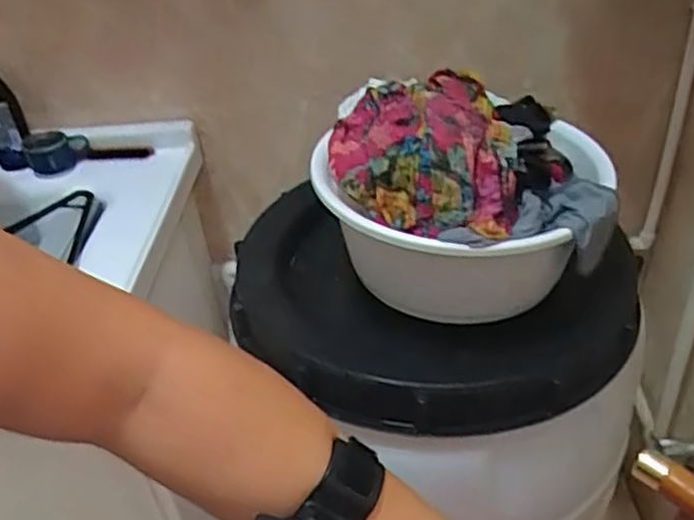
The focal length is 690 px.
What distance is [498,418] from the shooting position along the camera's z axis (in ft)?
2.304

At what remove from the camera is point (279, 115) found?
1.088 m

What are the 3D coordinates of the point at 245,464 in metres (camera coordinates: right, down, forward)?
(-0.054, 0.111, 0.385)

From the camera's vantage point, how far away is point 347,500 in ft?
1.304

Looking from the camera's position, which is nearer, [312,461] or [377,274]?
[312,461]

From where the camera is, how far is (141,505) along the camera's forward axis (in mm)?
1049

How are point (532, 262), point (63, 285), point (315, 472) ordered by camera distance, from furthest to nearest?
point (532, 262) > point (315, 472) > point (63, 285)

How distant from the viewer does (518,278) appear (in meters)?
0.701

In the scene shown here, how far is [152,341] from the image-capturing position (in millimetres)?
374

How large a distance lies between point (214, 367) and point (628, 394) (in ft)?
1.971

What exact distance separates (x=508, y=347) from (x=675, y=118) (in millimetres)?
645

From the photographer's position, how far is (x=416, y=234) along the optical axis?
688mm

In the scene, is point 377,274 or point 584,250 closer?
point 584,250

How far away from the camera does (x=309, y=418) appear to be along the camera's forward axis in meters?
0.408

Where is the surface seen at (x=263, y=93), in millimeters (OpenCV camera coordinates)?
(-123, -249, 1061)

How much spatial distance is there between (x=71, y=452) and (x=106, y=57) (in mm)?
569

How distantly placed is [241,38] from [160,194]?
0.936 ft

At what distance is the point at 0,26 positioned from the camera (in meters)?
0.981

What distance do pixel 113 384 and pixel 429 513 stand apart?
196 mm

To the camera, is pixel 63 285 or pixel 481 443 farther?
pixel 481 443

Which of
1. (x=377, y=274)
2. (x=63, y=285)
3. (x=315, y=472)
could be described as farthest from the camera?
(x=377, y=274)

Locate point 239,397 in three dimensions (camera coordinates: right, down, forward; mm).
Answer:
(-58, 76, 390)

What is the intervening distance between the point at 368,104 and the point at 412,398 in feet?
1.078
